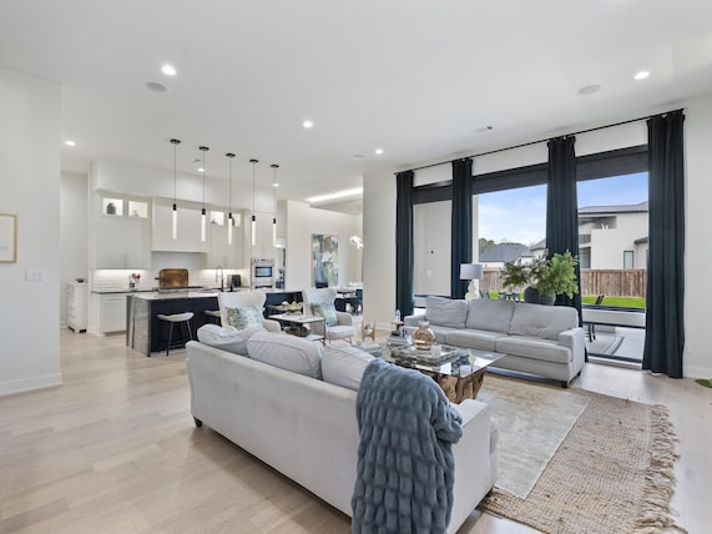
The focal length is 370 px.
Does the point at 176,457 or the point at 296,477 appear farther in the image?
the point at 176,457

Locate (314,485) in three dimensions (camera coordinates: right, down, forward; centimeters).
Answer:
(-22, 118, 200)

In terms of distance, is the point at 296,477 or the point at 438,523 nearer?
the point at 438,523

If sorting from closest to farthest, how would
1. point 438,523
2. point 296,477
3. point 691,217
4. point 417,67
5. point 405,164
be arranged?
point 438,523, point 296,477, point 417,67, point 691,217, point 405,164

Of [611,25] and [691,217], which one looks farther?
[691,217]

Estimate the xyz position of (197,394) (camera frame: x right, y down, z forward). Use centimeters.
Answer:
(-125, 101, 291)

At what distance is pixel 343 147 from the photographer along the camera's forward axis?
6.17 meters

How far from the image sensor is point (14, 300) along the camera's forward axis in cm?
378

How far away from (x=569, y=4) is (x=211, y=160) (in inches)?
230

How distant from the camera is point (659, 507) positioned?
2.05m

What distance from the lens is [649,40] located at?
10.8 feet

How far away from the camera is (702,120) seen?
4422 mm

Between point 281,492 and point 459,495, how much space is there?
104 cm

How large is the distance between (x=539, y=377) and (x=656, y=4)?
12.2 ft

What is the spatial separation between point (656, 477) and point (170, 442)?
328 cm

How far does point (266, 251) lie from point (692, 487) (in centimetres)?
812

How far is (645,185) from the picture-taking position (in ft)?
16.3

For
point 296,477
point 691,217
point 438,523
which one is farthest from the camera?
point 691,217

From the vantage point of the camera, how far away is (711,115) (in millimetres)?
4380

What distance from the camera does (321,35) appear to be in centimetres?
316

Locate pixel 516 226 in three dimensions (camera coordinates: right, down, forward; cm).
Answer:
(267, -68, 624)

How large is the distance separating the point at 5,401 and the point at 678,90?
7.74 metres

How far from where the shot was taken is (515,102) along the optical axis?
4486mm
